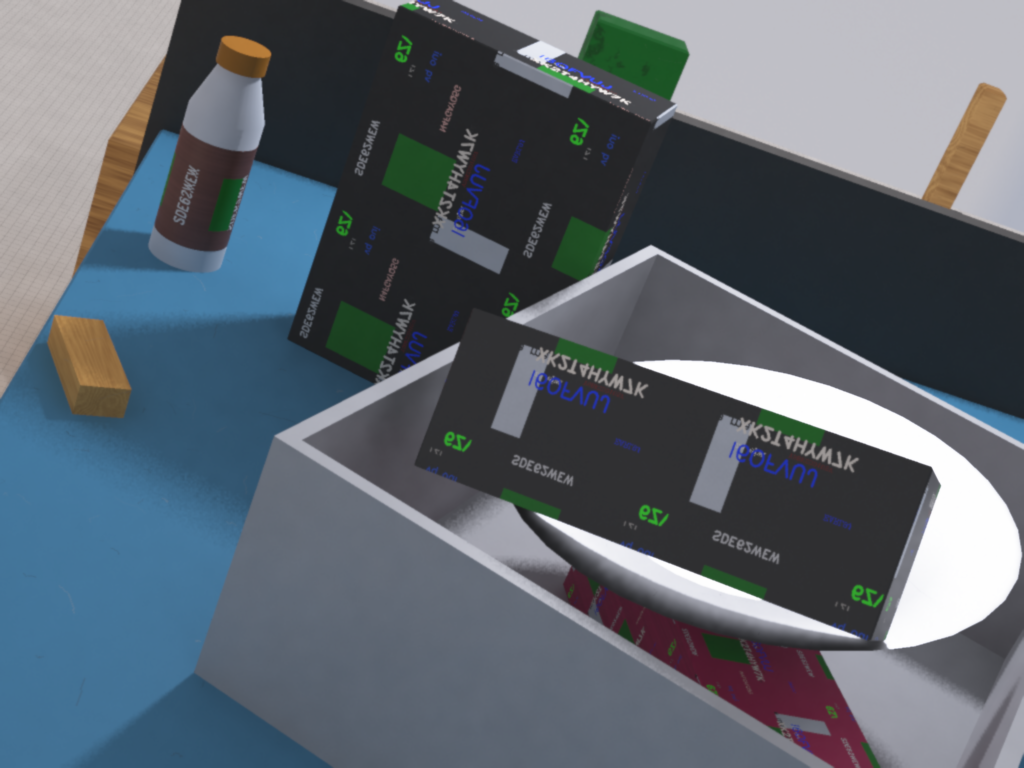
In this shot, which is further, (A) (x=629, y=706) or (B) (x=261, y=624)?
(B) (x=261, y=624)

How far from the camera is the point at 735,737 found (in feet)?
1.92

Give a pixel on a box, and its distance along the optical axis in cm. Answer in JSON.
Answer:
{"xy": [471, 188], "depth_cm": 91.1}

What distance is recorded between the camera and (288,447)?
2.096ft

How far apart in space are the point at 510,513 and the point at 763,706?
0.24 metres

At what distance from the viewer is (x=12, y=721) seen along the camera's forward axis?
63.0 cm

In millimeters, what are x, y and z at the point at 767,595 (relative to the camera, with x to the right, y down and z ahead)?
(98, 81, 636)

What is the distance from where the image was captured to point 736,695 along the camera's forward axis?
68.3 cm

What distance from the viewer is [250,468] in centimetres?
84.4

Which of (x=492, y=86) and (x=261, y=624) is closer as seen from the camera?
(x=261, y=624)

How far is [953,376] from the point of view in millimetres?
1291

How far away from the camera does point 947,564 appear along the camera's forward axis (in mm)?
764

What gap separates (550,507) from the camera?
0.67 meters

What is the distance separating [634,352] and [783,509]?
368 mm

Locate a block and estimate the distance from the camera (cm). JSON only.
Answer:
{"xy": [88, 367], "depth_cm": 84.0}

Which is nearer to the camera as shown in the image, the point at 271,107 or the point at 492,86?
the point at 492,86

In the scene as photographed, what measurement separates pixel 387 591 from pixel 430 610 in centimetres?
1.9

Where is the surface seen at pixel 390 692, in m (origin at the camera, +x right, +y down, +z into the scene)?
(-0.048, 0.121, 0.648)

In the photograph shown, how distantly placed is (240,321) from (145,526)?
236mm
